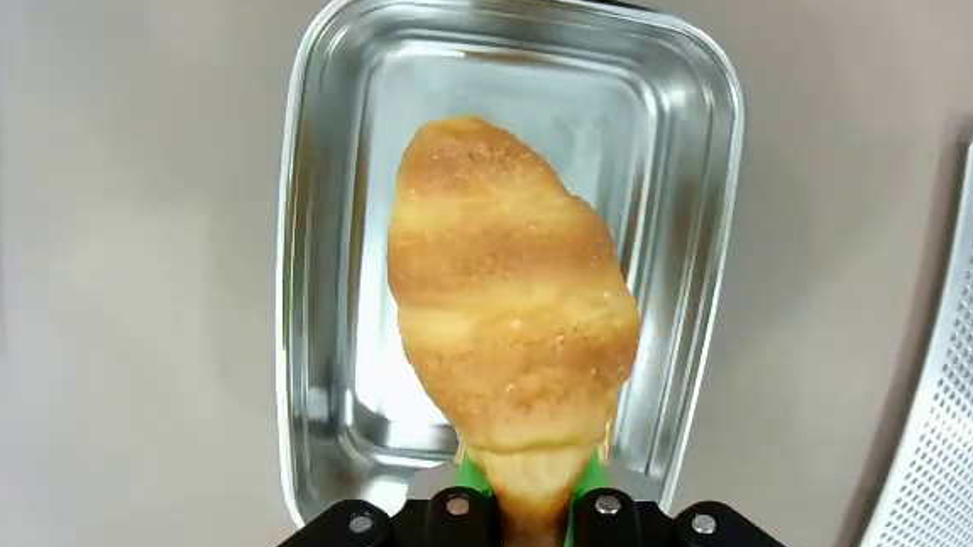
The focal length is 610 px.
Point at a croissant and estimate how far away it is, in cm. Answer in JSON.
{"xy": [506, 307], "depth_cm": 10.7}
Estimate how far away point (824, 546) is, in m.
0.280
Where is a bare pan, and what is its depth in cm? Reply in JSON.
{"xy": [670, 180], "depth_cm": 20.6}
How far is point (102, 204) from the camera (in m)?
0.200
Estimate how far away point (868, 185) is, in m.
0.233
